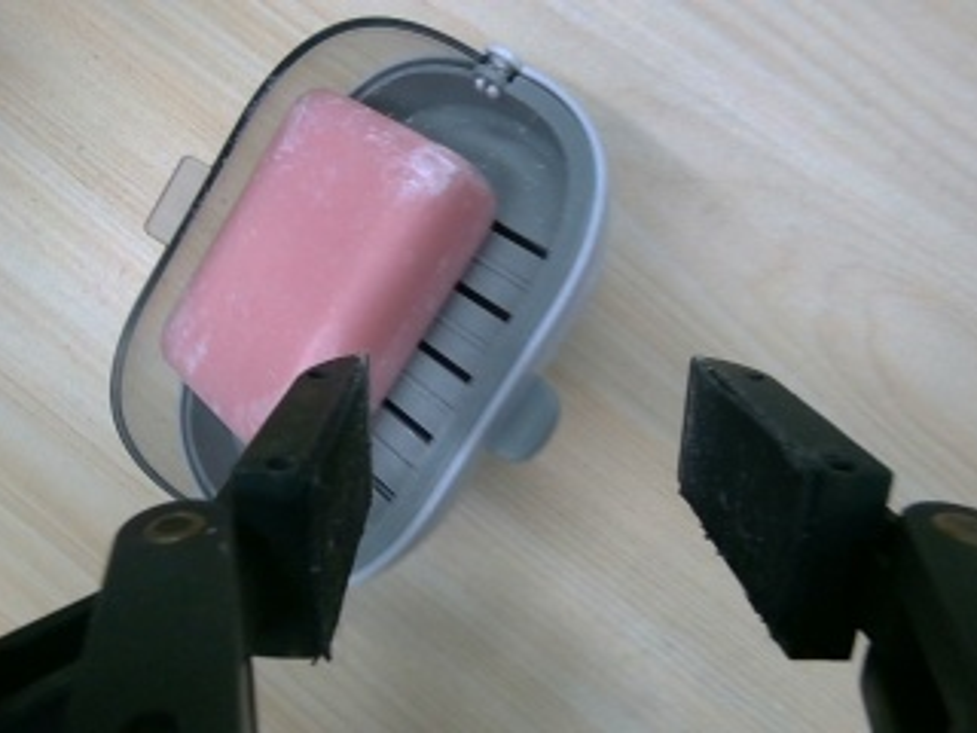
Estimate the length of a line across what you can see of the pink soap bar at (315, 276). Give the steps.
Real size ≈ 5.9 cm
Endpoints: (226, 225), (419, 337)
Apparent size = sqrt((419 - 226)^2 + (337 - 225)^2) = 223 px
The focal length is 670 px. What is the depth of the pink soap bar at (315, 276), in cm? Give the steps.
Distance from the camera = focal length * real size / apparent size = 670 * 5.9 / 223 = 17.7 cm
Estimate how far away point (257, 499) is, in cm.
7.1
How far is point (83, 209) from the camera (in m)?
0.20
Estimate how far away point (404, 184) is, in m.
0.16
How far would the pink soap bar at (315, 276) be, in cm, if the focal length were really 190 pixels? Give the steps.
Distance from the camera = focal length * real size / apparent size = 190 * 5.9 / 223 = 5.0 cm
